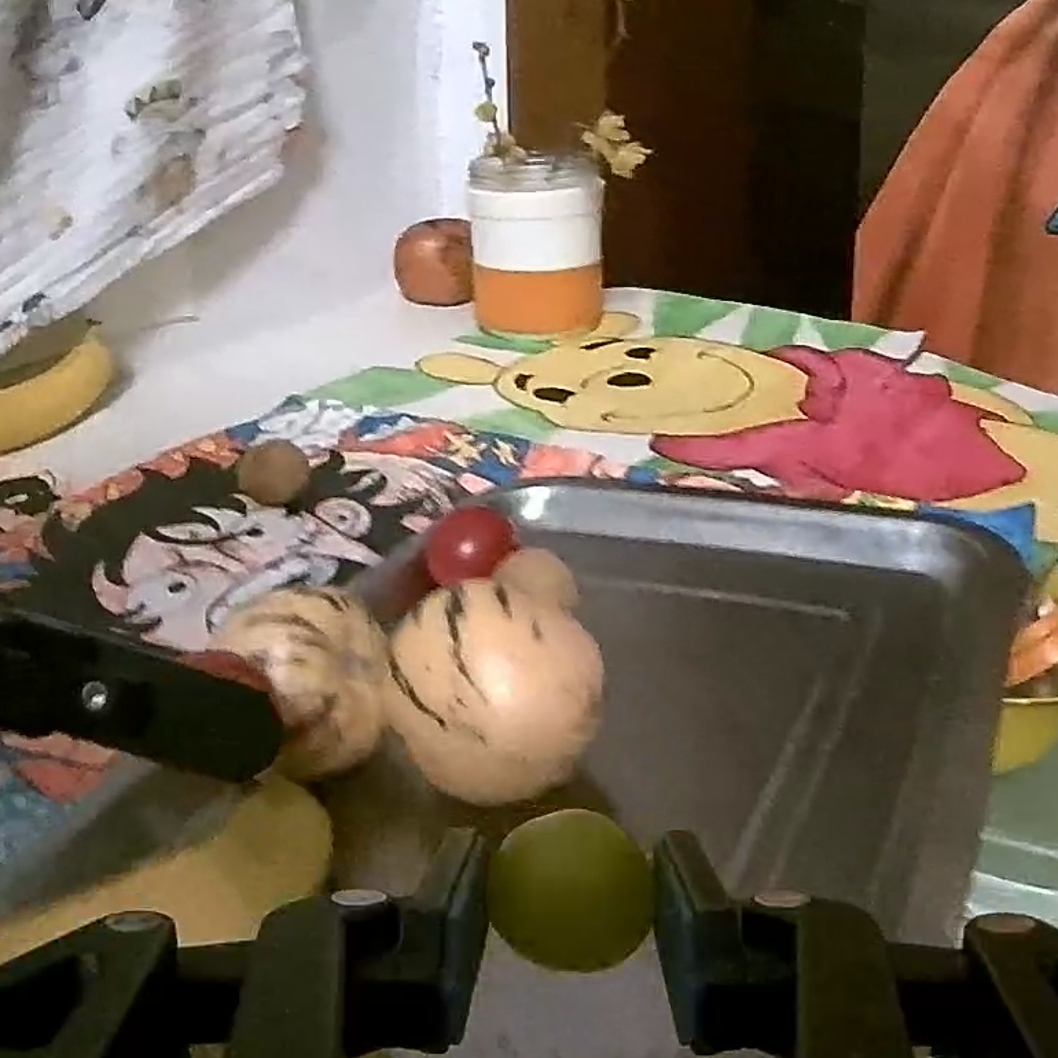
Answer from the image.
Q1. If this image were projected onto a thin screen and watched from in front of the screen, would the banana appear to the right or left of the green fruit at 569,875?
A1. left

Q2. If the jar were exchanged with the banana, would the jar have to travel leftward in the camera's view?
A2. yes

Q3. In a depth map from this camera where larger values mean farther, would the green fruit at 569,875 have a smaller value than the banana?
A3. yes

